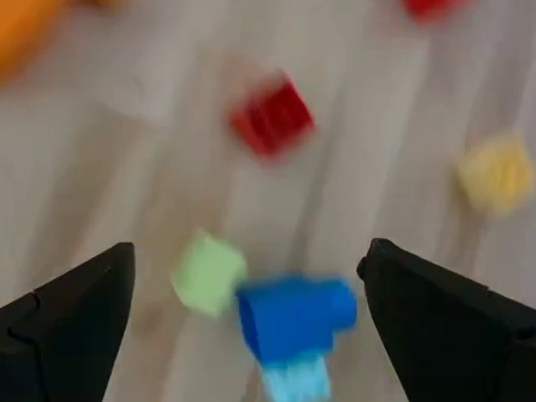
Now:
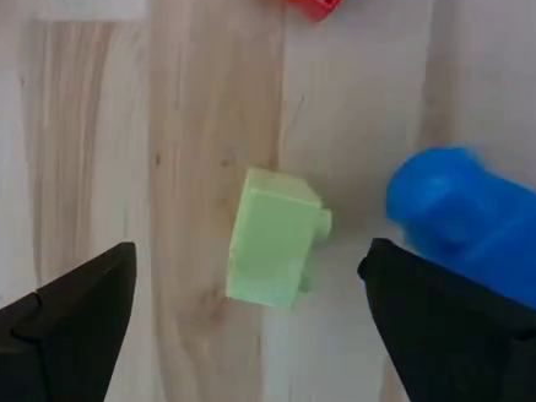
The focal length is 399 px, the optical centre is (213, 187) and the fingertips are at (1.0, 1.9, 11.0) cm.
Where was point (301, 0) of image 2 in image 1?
[254, 144]
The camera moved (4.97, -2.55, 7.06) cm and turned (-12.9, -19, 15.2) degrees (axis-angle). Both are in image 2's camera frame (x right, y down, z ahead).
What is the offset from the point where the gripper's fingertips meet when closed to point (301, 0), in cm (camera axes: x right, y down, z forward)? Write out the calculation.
In image 1: (254, 144)
Lens distortion: small
With the camera's turn undone = (254, 144) rotated by (12.9, 19, -15.2) degrees = (375, 10)
Disparity in x = 375 - 301 = 74 px
Pixels from centre = 375 - 213 = 162 px
Depth = (focal length · move right - pixels from centre · move ahead) / disparity = (399 · 4.97 - 162 · 7.06) / 74 = (1983.03 - 1143.72) / 74 = 839.31 / 74 = 11.3 cm
Right of the camera = (x - centre x) · depth / focal length = (301 - 213) · 11.3 / 399 = 2.5 cm
Down from the camera = (y - centre y) · depth / focal length = (0 - 187) · 11.3 / 399 = -5.3 cm
From the fingertips = (right, down, depth) - fingertips = (2.5, -5.3, 11.3) - (1.0, 1.9, 11.0) = (1.5, -7.2, 0.3) cm
Would the fingertips close on that exact spot? no
